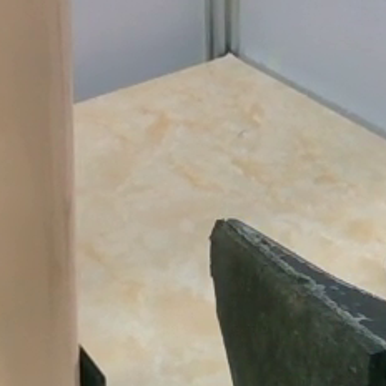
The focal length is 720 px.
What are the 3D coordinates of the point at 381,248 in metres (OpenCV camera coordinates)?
(0.138, 0.041, 0.598)

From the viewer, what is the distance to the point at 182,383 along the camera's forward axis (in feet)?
1.591

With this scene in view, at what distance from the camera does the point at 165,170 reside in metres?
0.688

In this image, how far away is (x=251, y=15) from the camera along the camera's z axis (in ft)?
2.886

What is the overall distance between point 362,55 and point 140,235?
0.311 metres

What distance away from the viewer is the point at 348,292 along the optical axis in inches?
4.50

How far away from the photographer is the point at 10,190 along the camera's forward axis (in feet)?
0.459

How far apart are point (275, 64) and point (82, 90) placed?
0.744 feet

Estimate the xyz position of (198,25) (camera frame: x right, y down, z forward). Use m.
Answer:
(0.005, -0.209, 0.910)

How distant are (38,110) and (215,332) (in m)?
0.406

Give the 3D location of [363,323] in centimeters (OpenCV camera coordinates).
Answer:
(2.1, 1.6, 10.0)

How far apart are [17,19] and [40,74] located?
0.042 feet

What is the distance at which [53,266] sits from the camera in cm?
15.9

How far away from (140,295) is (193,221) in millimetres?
98

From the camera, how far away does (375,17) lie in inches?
28.76

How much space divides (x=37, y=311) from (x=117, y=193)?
496 millimetres

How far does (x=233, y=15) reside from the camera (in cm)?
90.2

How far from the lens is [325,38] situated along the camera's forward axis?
0.795 meters
